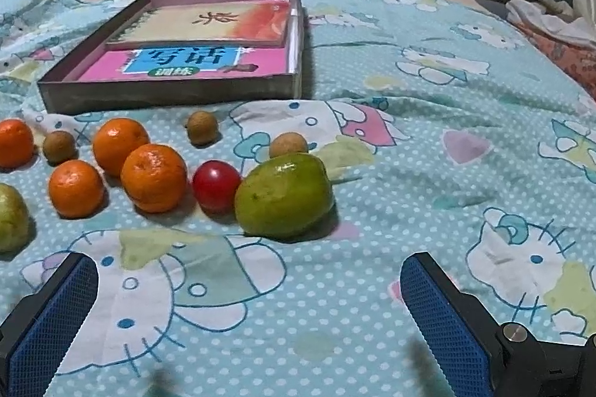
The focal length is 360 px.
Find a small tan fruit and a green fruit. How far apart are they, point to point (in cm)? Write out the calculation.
Small tan fruit: pixel (286, 143), depth ≈ 21.1 cm
Green fruit: pixel (286, 194), depth ≈ 17.5 cm
Offset in the image plane ≈ 2.6 cm
Depth offset = 21.1 − 17.5 = 3.6 cm
Straight-line distance = √(offset in the image plane² + depth offset²) = √(2.6² + 3.6²) = 4.4 cm
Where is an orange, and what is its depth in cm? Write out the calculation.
Pixel: (153, 175)
Edges: (154, 144), (154, 212)
Span in pixels = 212 − 144 = 68 px
Physical span ≈ 4.0 cm
Depth = focal length × physical span ÷ span in pixels = 360 × 4.0 ÷ 68 = 21.2 cm
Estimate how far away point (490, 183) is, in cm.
19.5
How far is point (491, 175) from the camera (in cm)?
19.9
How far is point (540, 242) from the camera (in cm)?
15.9
